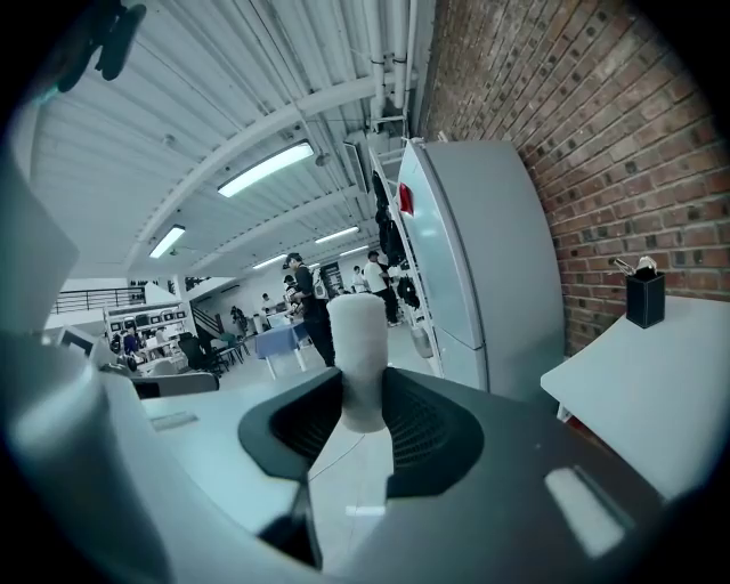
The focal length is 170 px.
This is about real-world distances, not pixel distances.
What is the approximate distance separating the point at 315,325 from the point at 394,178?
5.781ft

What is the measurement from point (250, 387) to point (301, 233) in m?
3.214

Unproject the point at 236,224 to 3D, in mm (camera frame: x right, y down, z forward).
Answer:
(-2544, -1195, 2827)

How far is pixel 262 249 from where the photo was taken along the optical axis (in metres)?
3.794

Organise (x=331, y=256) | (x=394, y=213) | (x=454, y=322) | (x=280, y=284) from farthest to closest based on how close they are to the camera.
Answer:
(x=331, y=256), (x=280, y=284), (x=394, y=213), (x=454, y=322)

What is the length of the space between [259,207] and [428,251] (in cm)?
314.2

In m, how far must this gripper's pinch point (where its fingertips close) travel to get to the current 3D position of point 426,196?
0.681

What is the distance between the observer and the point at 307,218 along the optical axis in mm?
3445

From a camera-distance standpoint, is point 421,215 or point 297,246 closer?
point 421,215

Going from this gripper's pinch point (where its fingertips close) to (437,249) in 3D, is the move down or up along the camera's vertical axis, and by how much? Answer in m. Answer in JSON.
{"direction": "up", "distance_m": 0.200}

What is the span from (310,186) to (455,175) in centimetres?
277.1

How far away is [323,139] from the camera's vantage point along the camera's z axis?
68.75 inches

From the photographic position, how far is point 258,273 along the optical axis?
3.811 m

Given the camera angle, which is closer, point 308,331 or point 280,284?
point 308,331

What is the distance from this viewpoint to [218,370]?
2.915 metres

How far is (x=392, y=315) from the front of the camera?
356.1 cm

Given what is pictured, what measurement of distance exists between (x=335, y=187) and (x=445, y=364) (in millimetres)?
3209

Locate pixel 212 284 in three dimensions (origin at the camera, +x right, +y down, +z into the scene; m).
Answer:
(-4.111, 0.000, 3.729)

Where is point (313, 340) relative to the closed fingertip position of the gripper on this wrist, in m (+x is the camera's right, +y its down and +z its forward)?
(-0.645, 0.642, 1.923)

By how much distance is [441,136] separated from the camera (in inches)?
40.66

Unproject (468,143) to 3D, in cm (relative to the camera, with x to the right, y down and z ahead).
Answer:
(43.7, -60.3, 54.3)

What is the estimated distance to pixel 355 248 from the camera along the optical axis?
13.783 ft

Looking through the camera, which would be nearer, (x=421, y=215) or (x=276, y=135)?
(x=421, y=215)

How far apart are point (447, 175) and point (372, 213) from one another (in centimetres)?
366.9

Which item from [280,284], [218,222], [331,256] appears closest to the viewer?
[218,222]

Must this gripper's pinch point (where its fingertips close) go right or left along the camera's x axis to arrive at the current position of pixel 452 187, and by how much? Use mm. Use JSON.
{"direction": "right", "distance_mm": 330}

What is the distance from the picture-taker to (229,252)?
3.335 metres
